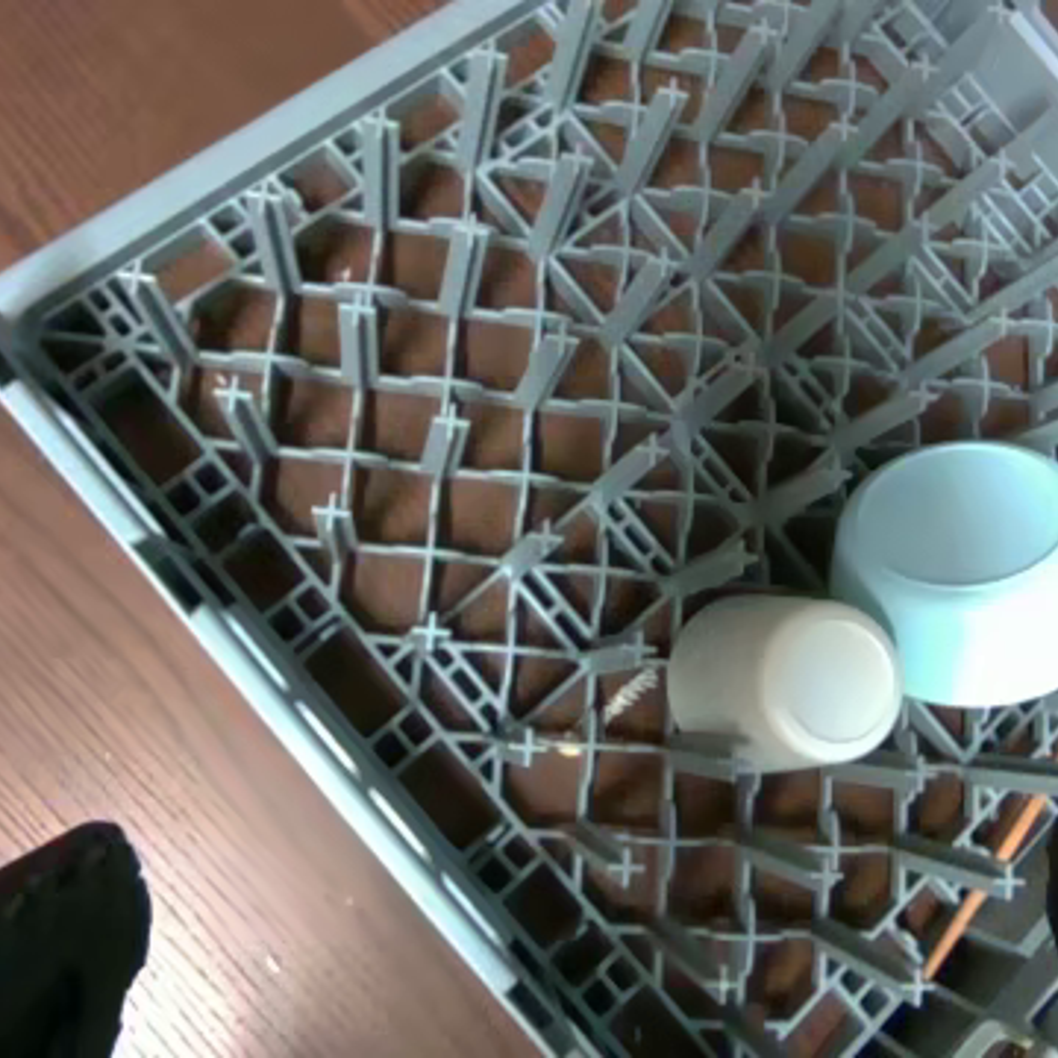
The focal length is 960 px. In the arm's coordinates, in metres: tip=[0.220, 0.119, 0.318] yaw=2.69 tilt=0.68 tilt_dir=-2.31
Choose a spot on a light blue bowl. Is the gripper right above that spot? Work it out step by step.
Light blue bowl: pixel (971, 559)
Where the gripper would land: (407, 748)
Error right in the image ~ 0.206 m
Error up in the image ~ 0.073 m
Image right, in the arm's axes = (cos(yaw), sin(yaw)) = (cos(2.69), sin(2.69)) = (-0.900, 0.436)
Image up, in the arm's axes = (-sin(yaw), cos(yaw)) = (-0.436, -0.900)
Move = error right * image right + error up * image up = 0.206 * (-0.900, 0.436) + 0.073 * (-0.436, -0.900) = (-0.217, 0.024) m
Goal = tip + move = (0.220, 0.119) + (-0.217, 0.024) = (0.003, 0.143) m
Distance to move = sqrt((-0.217)**2 + 0.024**2) = 0.218 m
Lined up (within 0.02 m)? 0.218 >= 0.02, so no
